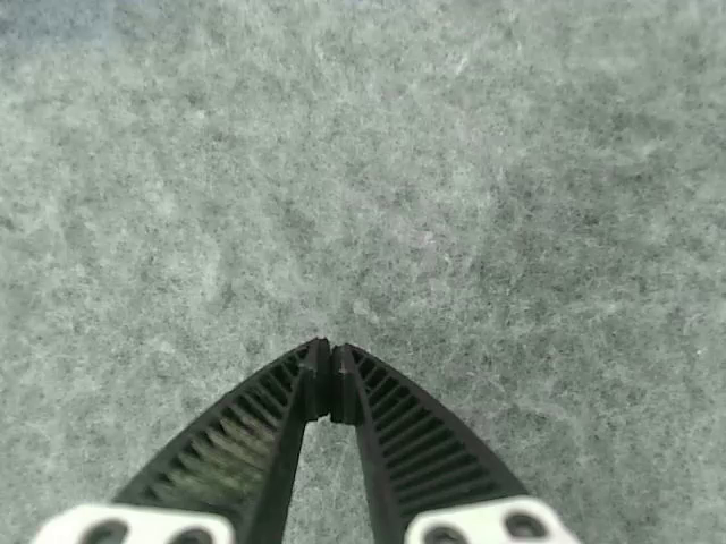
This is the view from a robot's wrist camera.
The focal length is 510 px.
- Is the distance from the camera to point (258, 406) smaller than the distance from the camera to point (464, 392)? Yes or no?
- yes
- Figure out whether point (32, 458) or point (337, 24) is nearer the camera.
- point (32, 458)
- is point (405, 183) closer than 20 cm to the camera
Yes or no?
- yes
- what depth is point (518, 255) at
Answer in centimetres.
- approx. 15 cm
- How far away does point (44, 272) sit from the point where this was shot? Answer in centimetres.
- approx. 14 cm
